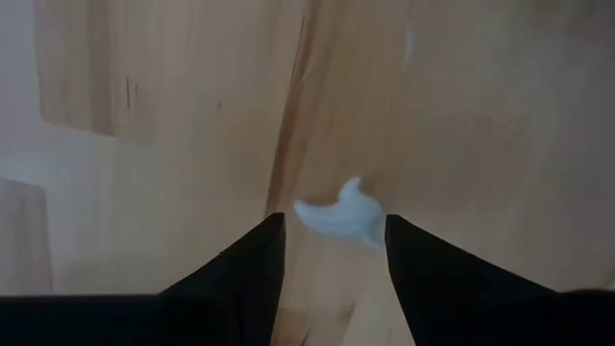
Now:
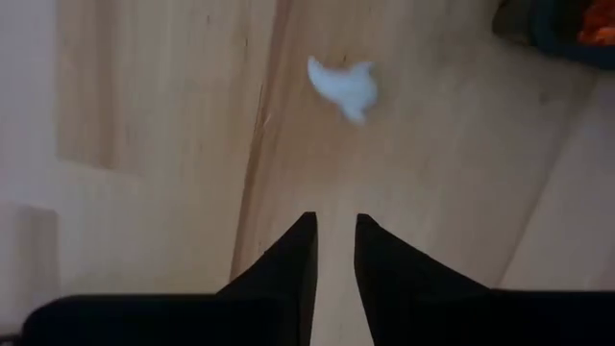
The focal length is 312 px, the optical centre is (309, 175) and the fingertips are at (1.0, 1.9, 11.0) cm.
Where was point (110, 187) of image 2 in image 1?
[109, 156]
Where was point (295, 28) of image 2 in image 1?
out of view
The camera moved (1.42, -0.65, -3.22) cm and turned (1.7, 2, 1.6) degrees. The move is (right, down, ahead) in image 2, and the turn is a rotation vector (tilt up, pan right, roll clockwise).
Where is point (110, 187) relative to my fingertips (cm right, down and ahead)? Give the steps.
Same point in image 1: (109, 156)
Lens distortion: small
Without the rotation = (109, 156) rotated by (-1.7, -2, -1.6) degrees = (93, 171)
Parallax in x = 93 - 110 = -17 px
Pixels from centre = 93 - 309 = -216 px
Depth = (focal length · move right - pixels from centre · move ahead) / parallax = (312 · 1.42 - (-216) · (-3.22)) / (-17) = (443.04 - 695.52) / (-17) = -252.48 / (-17) = 14.9 cm
Right of the camera = (x - centre x) · depth / focal length = (110 - 309) · 14.9 / 312 = -9.5 cm
Down from the camera = (y - centre y) · depth / focal length = (187 - 175) · 14.9 / 312 = 0.6 cm
From the fingertips = (right, down, depth) - fingertips = (-9.5, 0.6, 14.9) - (1.0, 1.9, 11.0) = (-10.5, -1.3, 3.9) cm
Between the fingers? no
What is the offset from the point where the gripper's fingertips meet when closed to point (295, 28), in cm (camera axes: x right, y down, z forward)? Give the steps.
Same point in image 1: out of view, so can't triangulate
Estimated depth ≈ 12.8 cm
Right of the camera = (x - centre x) · depth / focal length = (295 - 309) · 12.8 / 312 = -0.6 cm
Down from the camera = (y - centre y) · depth / focal length = (28 - 175) · 12.8 / 312 = -6.0 cm
From the fingertips = (right, down, depth) - fingertips = (-0.6, -6.0, 12.8) - (1.0, 1.9, 11.0) = (-1.6, -7.9, 1.8) cm
Between the fingers? no
